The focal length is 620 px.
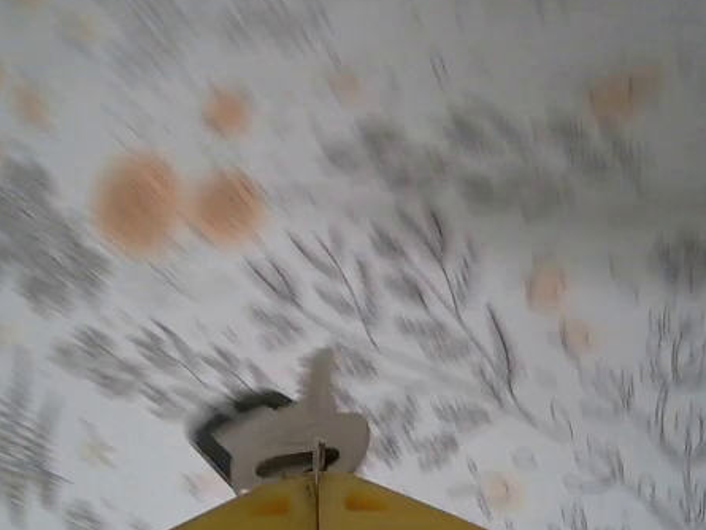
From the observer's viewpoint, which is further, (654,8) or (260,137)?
(260,137)

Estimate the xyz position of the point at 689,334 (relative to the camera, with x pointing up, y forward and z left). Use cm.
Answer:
(-2.0, 18.9, -9.9)

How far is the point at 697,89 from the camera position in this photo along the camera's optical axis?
194mm

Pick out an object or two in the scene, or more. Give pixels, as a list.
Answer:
- key [272, 435]

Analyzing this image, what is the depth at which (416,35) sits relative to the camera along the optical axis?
0.728ft

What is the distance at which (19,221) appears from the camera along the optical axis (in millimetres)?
269

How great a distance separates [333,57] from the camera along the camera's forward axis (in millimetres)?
230

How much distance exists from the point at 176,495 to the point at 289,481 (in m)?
0.170

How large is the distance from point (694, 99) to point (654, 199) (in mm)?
32

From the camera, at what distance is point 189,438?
23.4 centimetres

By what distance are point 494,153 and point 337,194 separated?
0.184 ft

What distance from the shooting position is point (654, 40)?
0.653 feet

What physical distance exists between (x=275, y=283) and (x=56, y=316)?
0.104 m

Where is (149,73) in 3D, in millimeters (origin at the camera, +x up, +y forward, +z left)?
(80, 254, 85)

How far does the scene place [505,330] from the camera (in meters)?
0.204

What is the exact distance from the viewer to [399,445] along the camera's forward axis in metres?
0.211

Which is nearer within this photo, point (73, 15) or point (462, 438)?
point (462, 438)

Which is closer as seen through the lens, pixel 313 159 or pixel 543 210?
pixel 543 210
